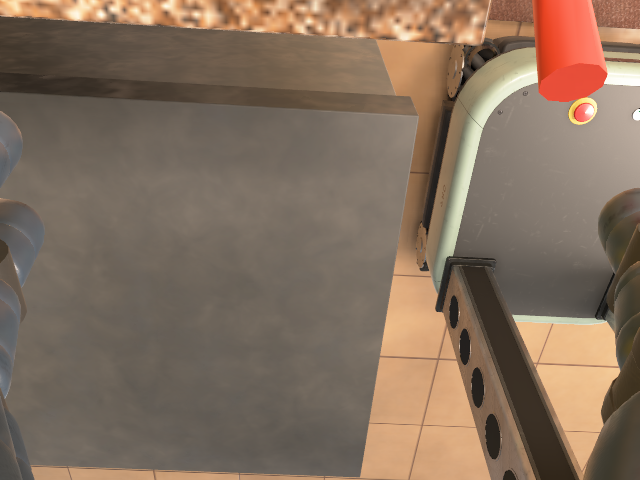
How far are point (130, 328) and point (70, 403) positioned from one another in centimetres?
17.5

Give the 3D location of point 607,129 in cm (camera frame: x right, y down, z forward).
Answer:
(50.3, -19.3, 95.2)

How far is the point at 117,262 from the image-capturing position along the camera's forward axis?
0.620 metres

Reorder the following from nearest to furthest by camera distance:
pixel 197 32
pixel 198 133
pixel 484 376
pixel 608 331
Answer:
pixel 198 133, pixel 197 32, pixel 484 376, pixel 608 331

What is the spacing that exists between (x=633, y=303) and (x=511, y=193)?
3.216 feet

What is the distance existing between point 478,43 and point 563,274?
102.5 cm

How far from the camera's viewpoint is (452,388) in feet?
5.516

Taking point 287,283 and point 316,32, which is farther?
point 287,283

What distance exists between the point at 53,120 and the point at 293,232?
26.3cm

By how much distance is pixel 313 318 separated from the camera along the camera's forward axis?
664mm

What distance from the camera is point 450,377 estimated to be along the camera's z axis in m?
1.655

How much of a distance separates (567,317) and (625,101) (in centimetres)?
48.2

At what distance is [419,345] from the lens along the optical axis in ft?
5.197

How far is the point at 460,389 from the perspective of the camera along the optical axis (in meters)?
1.684

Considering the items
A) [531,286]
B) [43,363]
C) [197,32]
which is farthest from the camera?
[531,286]

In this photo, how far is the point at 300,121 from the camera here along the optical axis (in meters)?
0.529

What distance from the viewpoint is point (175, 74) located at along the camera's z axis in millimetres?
624

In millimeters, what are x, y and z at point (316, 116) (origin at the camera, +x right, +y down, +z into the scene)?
(-3, -119, 526)

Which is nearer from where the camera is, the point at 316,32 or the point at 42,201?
the point at 316,32

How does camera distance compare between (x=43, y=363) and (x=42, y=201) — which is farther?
(x=43, y=363)

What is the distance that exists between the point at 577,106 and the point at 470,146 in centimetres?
18.5

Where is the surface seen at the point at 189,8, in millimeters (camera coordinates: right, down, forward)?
(-49, -86, 203)

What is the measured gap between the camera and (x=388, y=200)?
0.576 m
